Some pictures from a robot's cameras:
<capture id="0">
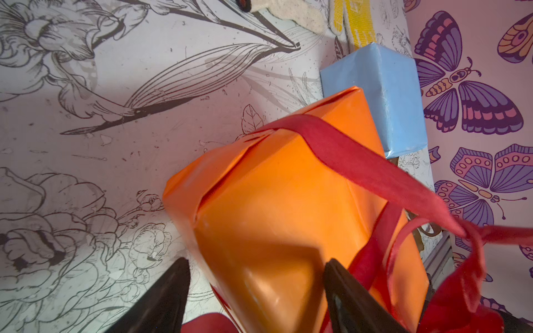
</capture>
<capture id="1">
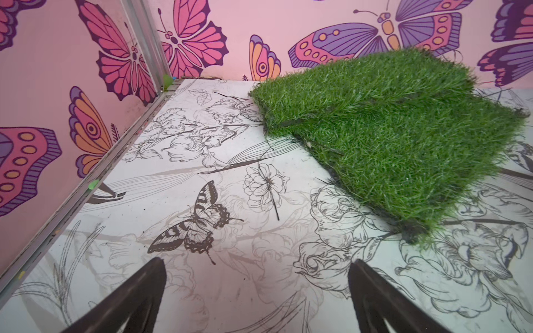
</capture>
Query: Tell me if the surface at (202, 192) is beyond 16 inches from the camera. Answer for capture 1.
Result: no
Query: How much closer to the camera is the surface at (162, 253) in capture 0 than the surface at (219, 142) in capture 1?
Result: 5.2 inches
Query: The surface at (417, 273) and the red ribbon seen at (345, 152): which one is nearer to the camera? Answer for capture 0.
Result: the red ribbon seen at (345, 152)
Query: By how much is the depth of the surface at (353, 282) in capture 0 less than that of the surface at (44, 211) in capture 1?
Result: 6.8 inches
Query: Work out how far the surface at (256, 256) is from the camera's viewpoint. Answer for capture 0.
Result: 3.0 inches
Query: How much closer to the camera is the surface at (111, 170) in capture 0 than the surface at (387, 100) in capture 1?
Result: 5.1 inches
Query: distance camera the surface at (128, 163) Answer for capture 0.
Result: 5.8 inches
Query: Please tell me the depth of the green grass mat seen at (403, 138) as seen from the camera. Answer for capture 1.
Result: 9.9 inches
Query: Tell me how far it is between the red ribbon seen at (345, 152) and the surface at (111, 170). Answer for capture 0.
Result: 6.4 inches
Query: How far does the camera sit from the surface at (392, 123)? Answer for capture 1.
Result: 10.9 inches
